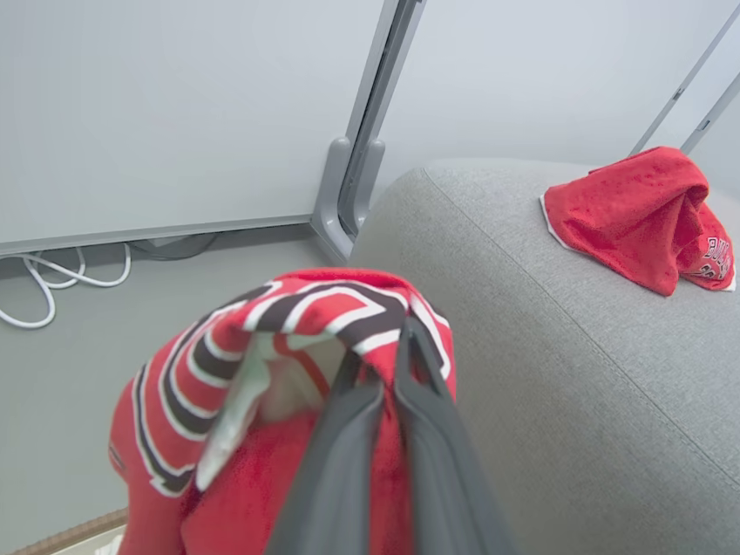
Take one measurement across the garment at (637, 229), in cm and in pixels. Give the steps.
Actual size ≈ 13.5 cm
Opposite edges: (613, 164), (662, 294)
Size in the image = √((662 - 613)² + (294 - 164)²) = 139 px
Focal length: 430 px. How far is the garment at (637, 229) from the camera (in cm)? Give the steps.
Depth = focal length × actual size / size in the image = 430 × 13.5 / 139 = 41.8 cm
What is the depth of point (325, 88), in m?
0.65
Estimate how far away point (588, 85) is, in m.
1.00
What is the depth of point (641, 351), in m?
0.36
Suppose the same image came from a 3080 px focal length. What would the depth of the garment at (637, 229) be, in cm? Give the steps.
Depth = focal length × actual size / size in the image = 3080 × 13.5 / 139 = 299.1 cm
